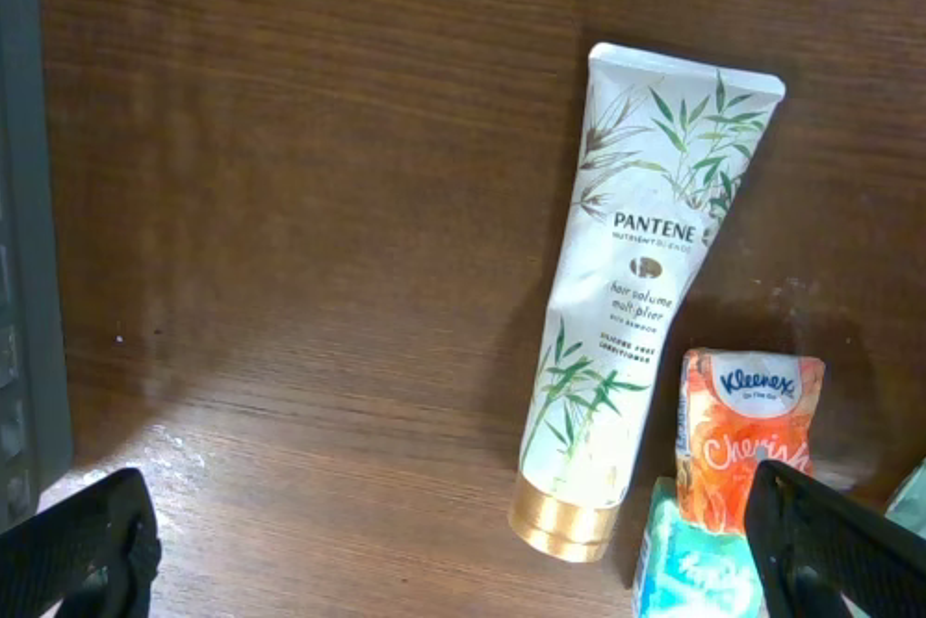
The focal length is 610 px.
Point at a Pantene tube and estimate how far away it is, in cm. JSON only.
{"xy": [678, 114], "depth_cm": 23.4}
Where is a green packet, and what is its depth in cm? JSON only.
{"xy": [698, 574], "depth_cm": 27.3}
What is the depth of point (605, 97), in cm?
24.1
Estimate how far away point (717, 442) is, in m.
0.26
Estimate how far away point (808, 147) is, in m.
0.25
